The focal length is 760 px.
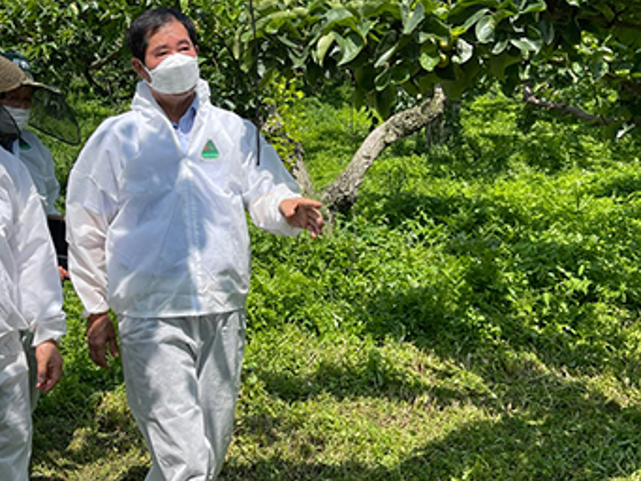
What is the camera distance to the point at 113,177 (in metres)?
2.39

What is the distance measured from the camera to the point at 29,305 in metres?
2.20

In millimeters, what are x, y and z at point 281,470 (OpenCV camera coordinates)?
(-169, 962, 3217)

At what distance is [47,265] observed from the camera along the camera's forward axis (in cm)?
224

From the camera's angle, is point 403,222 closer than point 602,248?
No

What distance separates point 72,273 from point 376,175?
728cm

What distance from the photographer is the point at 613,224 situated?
6.33 metres

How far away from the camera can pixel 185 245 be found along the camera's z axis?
7.65ft

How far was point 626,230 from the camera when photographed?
243 inches

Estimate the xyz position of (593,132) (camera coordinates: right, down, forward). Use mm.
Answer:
(3910, -1572, 11535)

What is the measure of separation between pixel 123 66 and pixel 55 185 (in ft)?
18.4

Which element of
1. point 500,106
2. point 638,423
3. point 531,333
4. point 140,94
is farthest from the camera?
point 500,106

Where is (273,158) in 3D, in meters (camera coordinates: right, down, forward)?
(-0.16, -0.28, 2.57)

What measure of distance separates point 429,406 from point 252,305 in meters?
1.44

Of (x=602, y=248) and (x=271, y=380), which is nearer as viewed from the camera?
(x=271, y=380)

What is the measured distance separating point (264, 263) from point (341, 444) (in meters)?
2.49

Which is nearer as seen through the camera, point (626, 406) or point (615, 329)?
point (626, 406)

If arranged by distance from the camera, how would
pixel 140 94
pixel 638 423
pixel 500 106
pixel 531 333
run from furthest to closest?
pixel 500 106
pixel 531 333
pixel 638 423
pixel 140 94

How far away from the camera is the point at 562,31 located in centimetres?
291

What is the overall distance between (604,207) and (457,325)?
3.00 metres

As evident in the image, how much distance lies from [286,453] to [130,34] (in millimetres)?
1891

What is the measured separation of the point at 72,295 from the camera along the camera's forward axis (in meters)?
5.31

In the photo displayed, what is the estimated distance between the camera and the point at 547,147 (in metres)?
10.6
